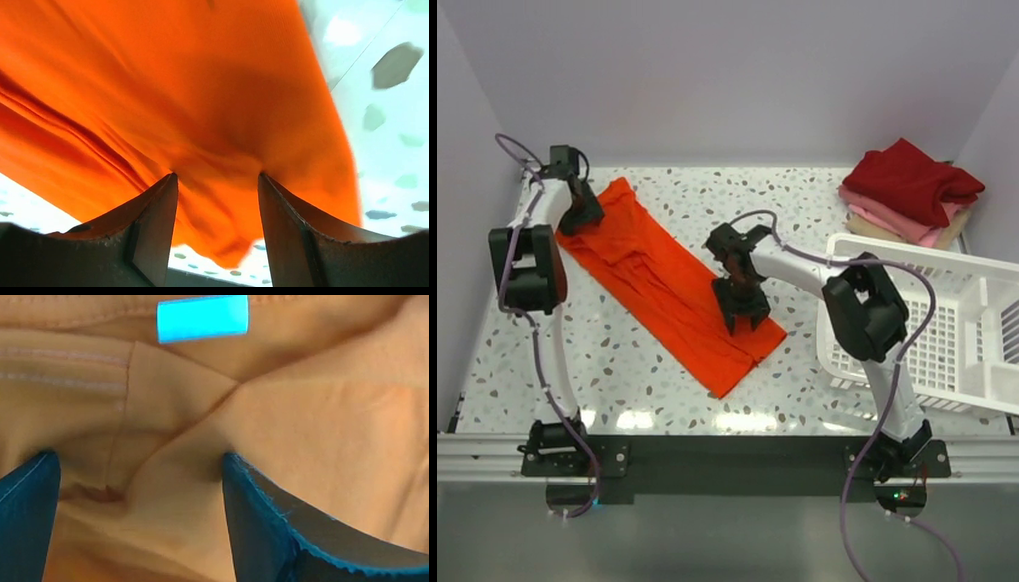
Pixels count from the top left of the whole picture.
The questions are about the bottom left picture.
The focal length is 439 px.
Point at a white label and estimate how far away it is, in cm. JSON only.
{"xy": [203, 317], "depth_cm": 13.1}
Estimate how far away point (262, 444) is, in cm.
14.8
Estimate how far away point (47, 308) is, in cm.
13.3
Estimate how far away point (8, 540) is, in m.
0.098
